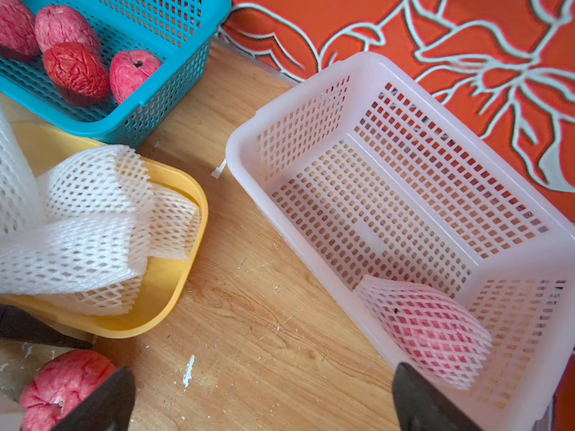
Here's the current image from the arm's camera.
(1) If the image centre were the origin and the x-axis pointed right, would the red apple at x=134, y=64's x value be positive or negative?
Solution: Negative
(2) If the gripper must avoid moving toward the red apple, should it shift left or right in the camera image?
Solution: Right
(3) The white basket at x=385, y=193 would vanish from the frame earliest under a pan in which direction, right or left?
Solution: Left
